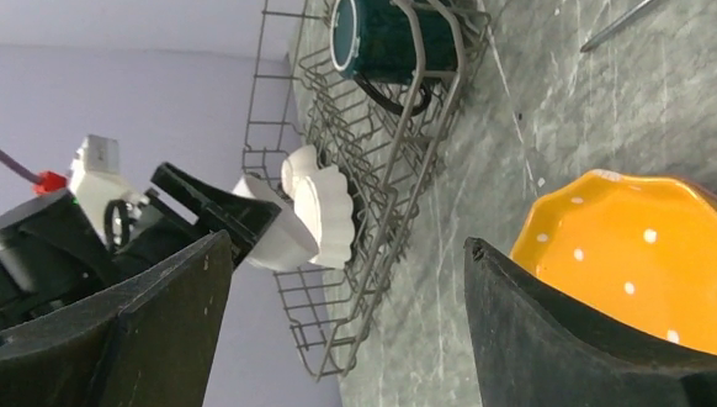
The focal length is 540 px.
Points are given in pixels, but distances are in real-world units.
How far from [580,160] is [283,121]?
2.246 feet

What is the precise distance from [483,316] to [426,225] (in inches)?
16.96

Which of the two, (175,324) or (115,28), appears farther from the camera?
(115,28)

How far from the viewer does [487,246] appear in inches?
5.25

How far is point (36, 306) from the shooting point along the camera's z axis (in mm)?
323

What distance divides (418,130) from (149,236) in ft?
0.91

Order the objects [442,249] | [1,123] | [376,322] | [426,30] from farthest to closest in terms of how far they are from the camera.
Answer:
1. [1,123]
2. [376,322]
3. [442,249]
4. [426,30]

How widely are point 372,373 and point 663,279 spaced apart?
475mm

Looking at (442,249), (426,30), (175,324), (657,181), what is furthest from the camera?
(442,249)

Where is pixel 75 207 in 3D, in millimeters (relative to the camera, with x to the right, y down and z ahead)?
(-179, 3, 339)

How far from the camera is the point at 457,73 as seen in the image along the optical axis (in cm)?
40.9

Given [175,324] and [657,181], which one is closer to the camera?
[175,324]

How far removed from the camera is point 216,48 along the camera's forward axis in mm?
950

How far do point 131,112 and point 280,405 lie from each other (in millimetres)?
527

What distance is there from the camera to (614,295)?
307 mm

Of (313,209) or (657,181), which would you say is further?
(313,209)

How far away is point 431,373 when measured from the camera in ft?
1.83

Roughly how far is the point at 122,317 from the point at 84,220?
0.948ft

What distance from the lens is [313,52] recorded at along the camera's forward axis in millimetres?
828

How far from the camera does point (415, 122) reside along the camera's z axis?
0.55m

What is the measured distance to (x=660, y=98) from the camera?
0.30 meters

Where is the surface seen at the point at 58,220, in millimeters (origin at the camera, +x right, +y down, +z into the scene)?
(-184, 10, 328)

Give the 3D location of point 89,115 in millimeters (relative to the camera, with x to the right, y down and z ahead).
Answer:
(-433, -142, 855)
